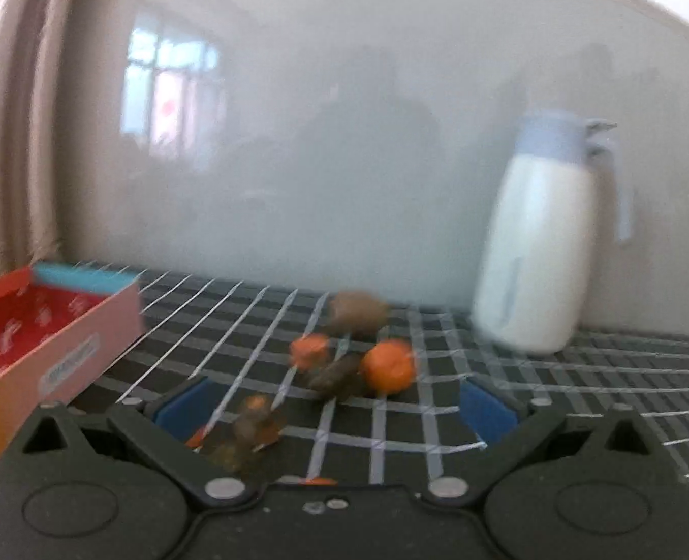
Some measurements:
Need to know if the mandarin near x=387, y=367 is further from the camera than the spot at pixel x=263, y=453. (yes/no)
yes

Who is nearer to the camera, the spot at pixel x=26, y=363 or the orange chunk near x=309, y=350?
the spot at pixel x=26, y=363

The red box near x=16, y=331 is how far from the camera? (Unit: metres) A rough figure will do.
0.29 metres

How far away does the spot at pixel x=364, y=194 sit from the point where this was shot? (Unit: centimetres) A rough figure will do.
49 centimetres

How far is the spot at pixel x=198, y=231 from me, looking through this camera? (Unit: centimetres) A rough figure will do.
53 centimetres

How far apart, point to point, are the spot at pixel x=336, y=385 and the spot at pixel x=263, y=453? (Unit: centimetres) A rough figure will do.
8 centimetres

